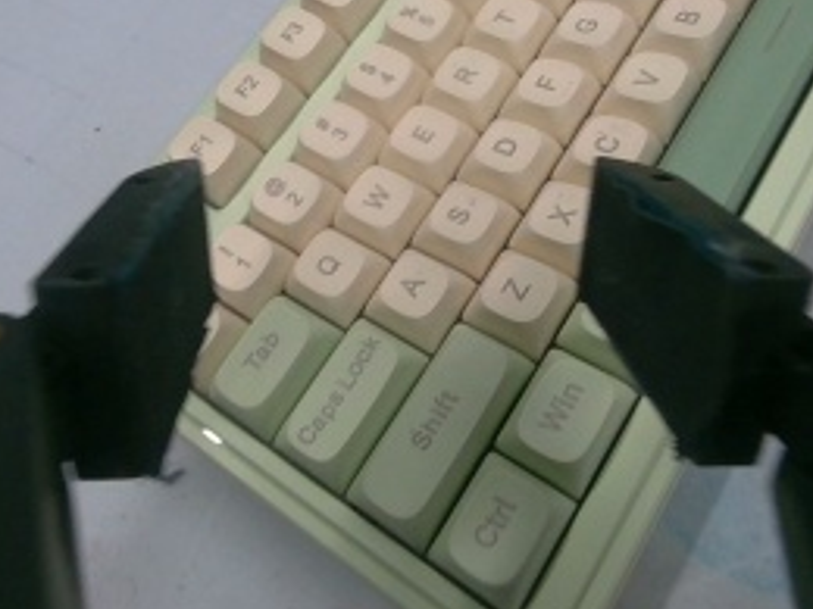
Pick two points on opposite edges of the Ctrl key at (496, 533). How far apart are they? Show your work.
Physical size: about 1.7 cm
Edges: (458, 510), (546, 563)
Apparent size = sqrt((546 - 458)^2 + (563 - 510)^2) = 103 px
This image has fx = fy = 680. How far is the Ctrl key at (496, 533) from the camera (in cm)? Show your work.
Depth = focal length * physical size / apparent size = 680 * 1.7 / 103 = 11.2 cm
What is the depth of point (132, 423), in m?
0.077
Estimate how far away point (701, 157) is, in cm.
13.6
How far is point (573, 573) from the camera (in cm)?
11.6
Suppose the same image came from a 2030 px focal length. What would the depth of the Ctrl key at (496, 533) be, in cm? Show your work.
Depth = focal length * physical size / apparent size = 2030 * 1.7 / 103 = 33.5 cm
